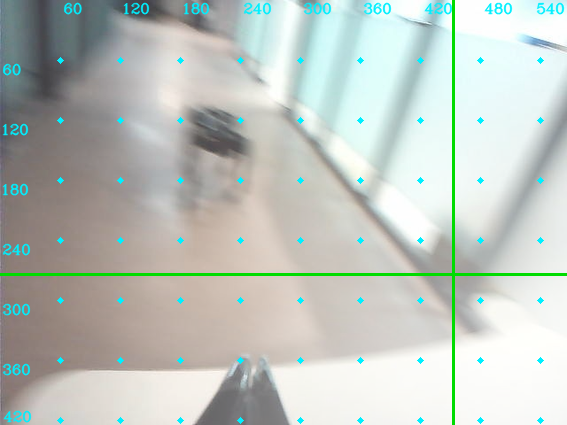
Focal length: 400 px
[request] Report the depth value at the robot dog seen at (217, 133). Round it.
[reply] 2.3 m.
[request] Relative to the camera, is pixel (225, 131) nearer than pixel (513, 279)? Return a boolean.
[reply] False
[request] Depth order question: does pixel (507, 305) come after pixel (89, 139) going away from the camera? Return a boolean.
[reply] False
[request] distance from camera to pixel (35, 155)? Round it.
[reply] 2.3 m.
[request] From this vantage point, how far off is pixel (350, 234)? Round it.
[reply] 2.3 m.
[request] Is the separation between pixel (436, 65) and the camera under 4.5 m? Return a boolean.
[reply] True
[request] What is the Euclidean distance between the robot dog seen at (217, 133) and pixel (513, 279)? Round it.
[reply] 1.6 m.
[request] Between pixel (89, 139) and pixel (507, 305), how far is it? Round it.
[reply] 2.5 m.
